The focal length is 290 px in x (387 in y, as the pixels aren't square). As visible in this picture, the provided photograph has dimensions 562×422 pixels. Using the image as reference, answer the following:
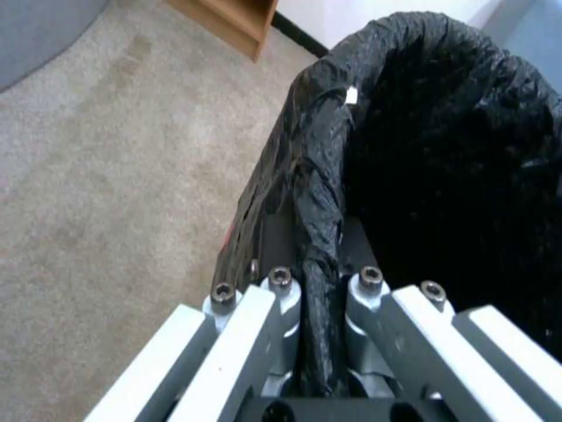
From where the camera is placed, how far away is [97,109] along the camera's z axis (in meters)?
0.55

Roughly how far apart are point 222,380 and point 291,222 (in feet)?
0.16

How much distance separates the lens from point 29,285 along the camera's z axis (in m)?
0.36

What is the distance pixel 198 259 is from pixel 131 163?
0.615 feet

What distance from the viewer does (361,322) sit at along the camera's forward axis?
0.08 metres

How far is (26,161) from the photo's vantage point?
432mm

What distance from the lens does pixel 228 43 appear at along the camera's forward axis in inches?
36.84

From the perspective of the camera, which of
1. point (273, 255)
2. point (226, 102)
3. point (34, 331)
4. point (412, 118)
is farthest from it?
point (226, 102)

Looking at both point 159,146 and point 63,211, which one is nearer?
point 63,211

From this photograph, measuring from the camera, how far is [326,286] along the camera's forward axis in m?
0.08

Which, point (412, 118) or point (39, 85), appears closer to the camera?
point (412, 118)

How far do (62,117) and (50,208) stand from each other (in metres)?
0.15

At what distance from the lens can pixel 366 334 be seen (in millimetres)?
76

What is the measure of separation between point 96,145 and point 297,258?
0.55 meters

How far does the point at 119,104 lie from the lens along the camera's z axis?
1.904 ft

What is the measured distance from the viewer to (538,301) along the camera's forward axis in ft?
0.64

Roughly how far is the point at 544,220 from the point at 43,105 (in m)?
0.68

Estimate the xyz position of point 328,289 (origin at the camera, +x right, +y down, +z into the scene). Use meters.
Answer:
(0.013, 0.017, 0.081)

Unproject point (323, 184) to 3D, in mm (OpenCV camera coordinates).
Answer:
(13, -6, 91)

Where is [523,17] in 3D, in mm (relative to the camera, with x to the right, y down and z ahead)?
(891, -531, 1051)

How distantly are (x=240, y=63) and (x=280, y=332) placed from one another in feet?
3.04

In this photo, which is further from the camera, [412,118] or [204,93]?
[204,93]

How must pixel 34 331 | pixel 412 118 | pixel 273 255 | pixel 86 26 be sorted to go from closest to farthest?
pixel 273 255, pixel 412 118, pixel 34 331, pixel 86 26
